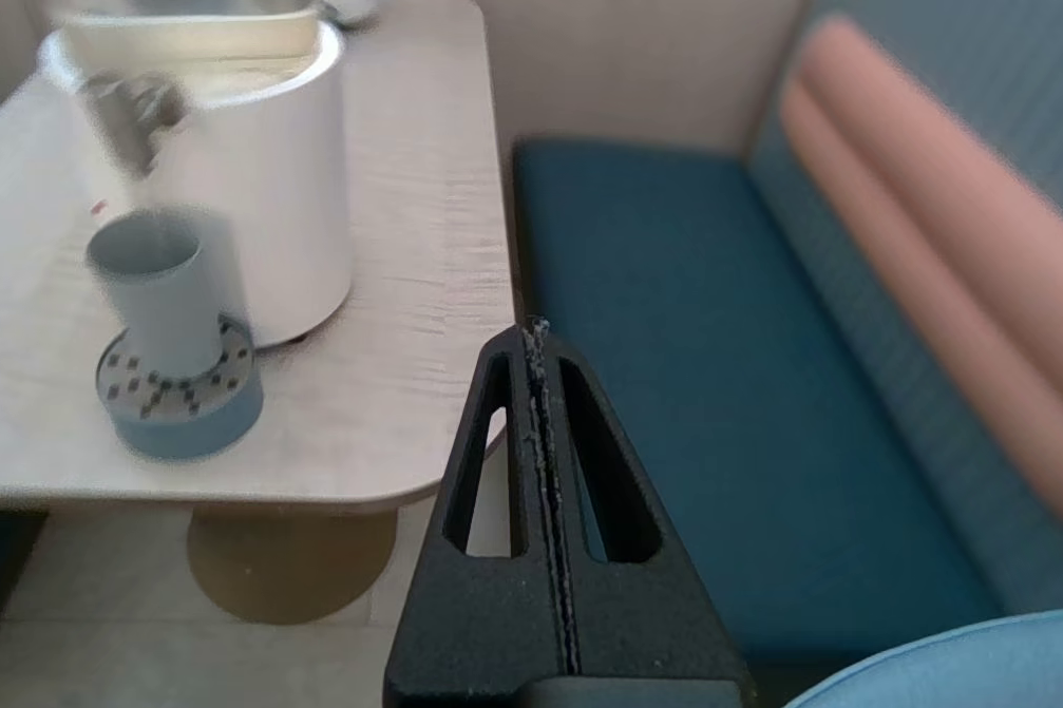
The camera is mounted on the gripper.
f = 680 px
(1) Actual length of the cup at [174, 314], please. Answer in a sentence.
Solution: It comes to about 12.6 cm.
(2) the cup at [174, 314] how wide
Tell me briefly.
Solution: roughly 6.7 cm
